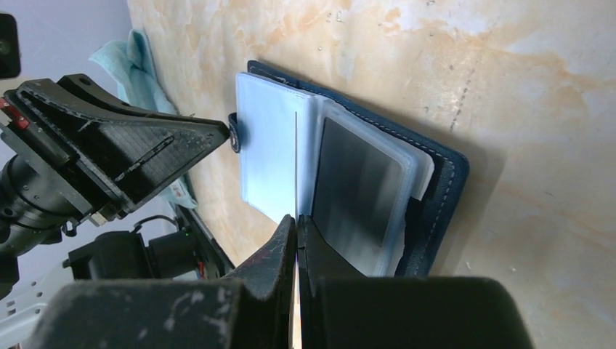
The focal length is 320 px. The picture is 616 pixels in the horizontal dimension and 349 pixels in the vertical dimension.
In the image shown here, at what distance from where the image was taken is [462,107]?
10.4 cm

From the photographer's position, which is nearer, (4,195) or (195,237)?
(4,195)

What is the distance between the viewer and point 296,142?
168mm

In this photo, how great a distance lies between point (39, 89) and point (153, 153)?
0.07 m

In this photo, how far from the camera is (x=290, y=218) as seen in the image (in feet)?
0.45

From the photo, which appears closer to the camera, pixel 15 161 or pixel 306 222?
pixel 306 222

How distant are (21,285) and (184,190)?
21.0 centimetres

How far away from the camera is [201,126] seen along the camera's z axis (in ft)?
0.70

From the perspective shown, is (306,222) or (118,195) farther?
(118,195)

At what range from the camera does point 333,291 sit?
1.32 inches

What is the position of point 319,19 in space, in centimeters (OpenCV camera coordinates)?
(0.6, -7.5, 15.1)

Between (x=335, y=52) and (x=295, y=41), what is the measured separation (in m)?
0.03

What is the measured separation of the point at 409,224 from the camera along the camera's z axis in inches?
4.85

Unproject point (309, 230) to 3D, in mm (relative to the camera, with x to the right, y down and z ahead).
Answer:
(1, 20, 120)

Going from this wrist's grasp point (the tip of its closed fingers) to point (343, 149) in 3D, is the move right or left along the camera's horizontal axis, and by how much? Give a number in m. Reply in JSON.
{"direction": "right", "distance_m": 0.020}

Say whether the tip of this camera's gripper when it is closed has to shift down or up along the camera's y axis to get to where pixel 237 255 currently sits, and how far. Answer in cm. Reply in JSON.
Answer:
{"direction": "down", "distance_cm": 6.7}

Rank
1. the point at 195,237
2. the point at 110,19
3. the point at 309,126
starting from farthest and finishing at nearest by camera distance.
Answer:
the point at 110,19 > the point at 195,237 > the point at 309,126

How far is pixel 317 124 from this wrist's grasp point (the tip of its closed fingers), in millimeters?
47

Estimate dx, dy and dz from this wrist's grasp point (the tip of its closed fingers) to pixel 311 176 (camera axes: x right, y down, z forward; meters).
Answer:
(0.006, -0.021, 0.016)

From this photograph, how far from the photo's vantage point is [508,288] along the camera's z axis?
106 mm

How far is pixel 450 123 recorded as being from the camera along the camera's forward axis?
0.11m

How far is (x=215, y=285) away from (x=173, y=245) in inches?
17.66

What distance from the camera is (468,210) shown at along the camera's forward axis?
0.11 m

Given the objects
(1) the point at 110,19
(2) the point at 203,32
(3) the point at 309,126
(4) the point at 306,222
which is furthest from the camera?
(1) the point at 110,19

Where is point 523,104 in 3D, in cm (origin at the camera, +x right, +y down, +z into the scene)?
(6.2, -2.1, 9.0)

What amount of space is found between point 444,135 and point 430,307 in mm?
92
